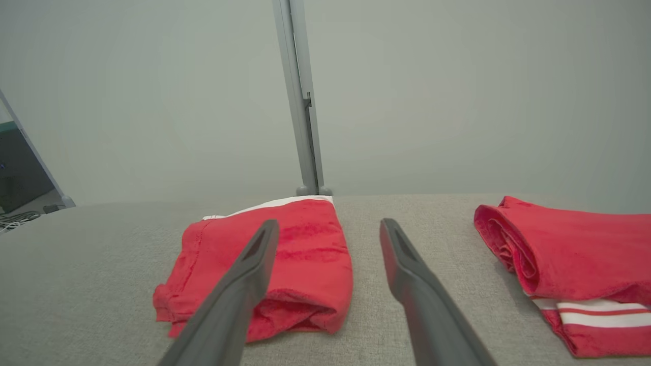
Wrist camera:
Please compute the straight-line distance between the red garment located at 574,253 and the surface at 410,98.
Approximately 50.3cm
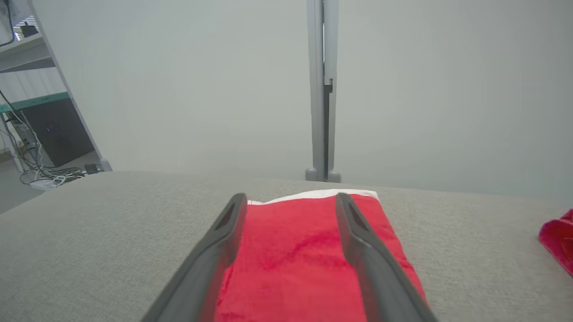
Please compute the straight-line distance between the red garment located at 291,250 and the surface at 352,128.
Approximately 50.8cm
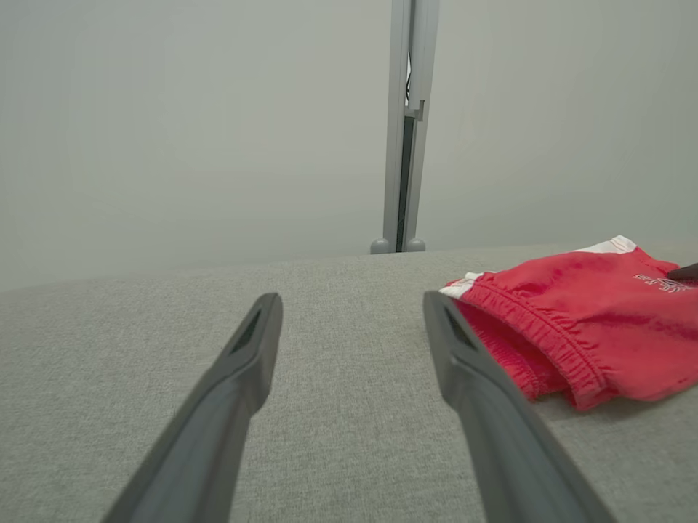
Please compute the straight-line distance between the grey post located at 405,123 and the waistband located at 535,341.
Approximately 55.9cm
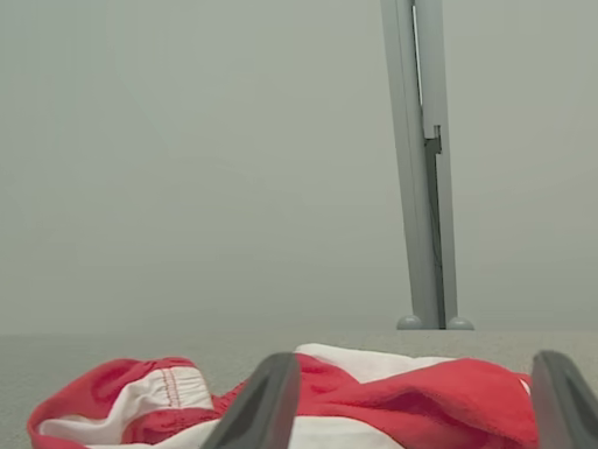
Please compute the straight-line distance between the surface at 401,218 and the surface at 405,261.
Approximately 6.3cm
